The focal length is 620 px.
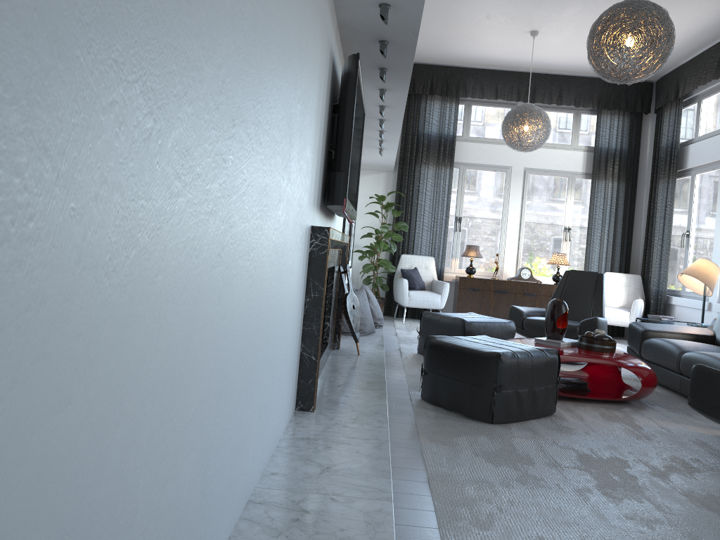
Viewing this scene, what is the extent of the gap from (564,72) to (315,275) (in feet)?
21.2

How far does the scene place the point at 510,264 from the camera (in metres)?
8.13

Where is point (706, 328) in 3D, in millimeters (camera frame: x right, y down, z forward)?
(2877, 688, 5166)

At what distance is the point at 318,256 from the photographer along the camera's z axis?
257cm

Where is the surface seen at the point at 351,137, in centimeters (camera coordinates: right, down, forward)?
(-4, -49, 283)

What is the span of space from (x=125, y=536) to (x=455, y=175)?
7.67m

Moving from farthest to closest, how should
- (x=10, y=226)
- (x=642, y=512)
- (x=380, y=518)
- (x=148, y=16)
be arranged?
(x=642, y=512) > (x=380, y=518) > (x=148, y=16) > (x=10, y=226)

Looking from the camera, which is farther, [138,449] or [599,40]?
[599,40]

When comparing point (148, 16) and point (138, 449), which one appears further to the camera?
point (138, 449)

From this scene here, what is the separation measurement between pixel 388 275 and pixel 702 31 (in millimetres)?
4379

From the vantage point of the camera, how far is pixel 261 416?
1736mm

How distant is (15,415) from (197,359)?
0.53m

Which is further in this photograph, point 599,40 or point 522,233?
point 522,233

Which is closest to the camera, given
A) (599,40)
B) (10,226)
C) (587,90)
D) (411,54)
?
(10,226)

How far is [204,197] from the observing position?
3.29ft

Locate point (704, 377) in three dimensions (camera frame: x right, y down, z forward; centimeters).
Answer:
(155, 60, 281)

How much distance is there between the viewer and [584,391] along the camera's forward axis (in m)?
4.19

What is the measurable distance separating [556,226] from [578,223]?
282 mm

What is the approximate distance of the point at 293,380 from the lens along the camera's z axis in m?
2.42

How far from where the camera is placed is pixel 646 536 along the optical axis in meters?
2.00

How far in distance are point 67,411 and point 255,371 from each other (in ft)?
3.28

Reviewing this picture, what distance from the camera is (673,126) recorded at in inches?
290

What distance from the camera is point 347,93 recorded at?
285cm
